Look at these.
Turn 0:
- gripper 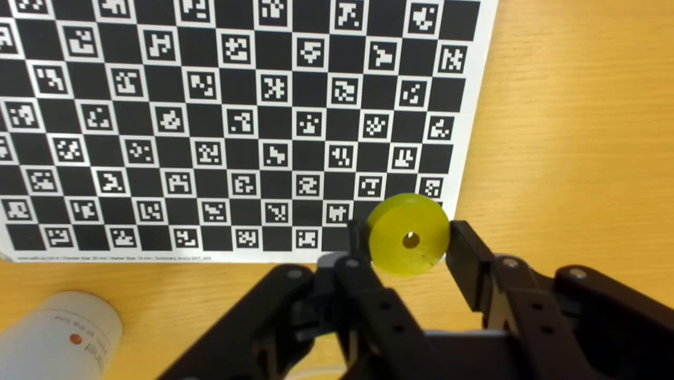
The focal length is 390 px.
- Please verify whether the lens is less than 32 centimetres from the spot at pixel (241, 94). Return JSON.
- {"answer": true}
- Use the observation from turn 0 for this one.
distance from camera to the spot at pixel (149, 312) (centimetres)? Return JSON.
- {"answer_cm": 28.6}
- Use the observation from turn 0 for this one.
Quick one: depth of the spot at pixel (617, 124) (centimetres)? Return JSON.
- {"answer_cm": 25.7}
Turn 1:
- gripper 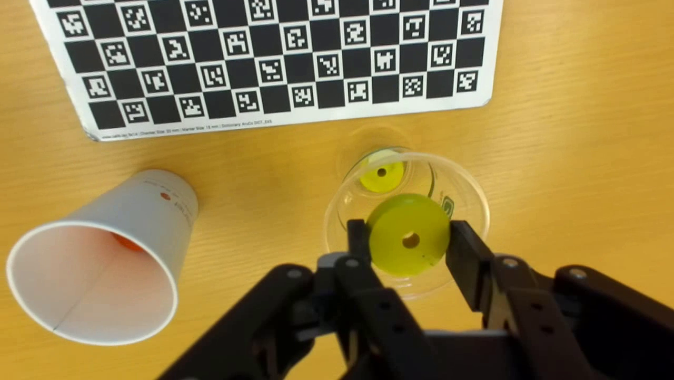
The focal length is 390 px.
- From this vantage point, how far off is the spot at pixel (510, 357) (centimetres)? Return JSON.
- {"answer_cm": 8.8}
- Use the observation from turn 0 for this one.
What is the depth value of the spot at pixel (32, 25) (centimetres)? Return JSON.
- {"answer_cm": 19.8}
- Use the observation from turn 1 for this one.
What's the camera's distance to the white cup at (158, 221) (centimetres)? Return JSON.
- {"answer_cm": 23.7}
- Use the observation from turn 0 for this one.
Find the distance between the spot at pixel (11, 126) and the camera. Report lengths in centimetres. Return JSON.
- {"answer_cm": 21.9}
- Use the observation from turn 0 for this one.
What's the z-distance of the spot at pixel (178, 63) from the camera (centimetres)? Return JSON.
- {"answer_cm": 21.0}
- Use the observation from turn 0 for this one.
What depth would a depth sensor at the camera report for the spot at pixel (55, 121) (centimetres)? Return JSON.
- {"answer_cm": 21.9}
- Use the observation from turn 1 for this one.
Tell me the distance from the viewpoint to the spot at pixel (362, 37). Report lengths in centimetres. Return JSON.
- {"answer_cm": 26.3}
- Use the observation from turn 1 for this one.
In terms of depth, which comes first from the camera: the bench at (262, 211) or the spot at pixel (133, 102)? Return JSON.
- {"answer": "spot at pixel (133, 102)"}
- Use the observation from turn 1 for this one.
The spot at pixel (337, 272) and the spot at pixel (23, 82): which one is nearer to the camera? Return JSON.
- {"answer": "spot at pixel (337, 272)"}
